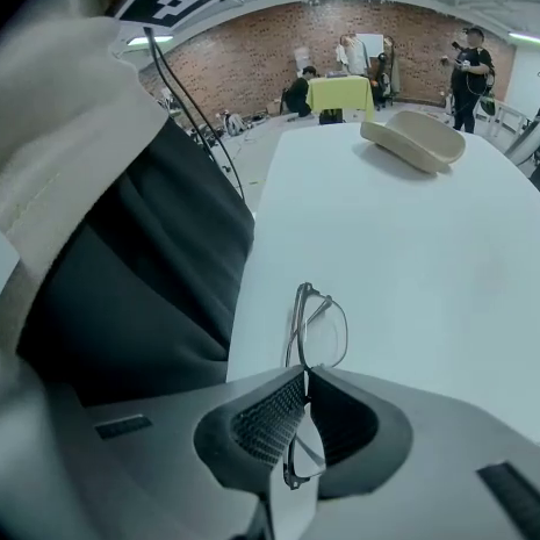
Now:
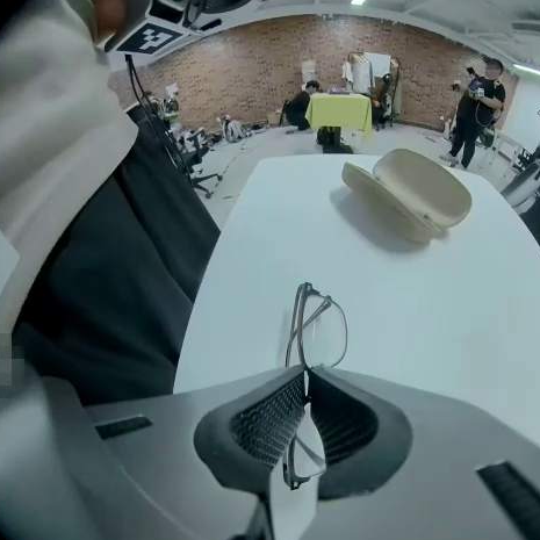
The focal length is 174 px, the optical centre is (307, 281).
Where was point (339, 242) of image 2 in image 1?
[368, 176]
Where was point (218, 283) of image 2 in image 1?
[274, 209]
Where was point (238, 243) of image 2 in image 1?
[284, 184]
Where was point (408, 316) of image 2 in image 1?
[430, 218]
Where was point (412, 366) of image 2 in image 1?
[442, 249]
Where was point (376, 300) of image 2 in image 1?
[404, 208]
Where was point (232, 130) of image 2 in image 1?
[234, 124]
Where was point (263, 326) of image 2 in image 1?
[319, 230]
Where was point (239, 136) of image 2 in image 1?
[241, 129]
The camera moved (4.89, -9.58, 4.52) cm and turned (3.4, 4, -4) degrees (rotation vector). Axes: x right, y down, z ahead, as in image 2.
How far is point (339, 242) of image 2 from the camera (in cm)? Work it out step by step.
Match in image 1: (368, 176)
Lens distortion: too large to triangulate
Depth ~ 21.5 cm
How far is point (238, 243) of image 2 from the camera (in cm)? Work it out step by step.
Match in image 1: (284, 184)
Lens distortion: too large to triangulate
Depth ~ 22.6 cm
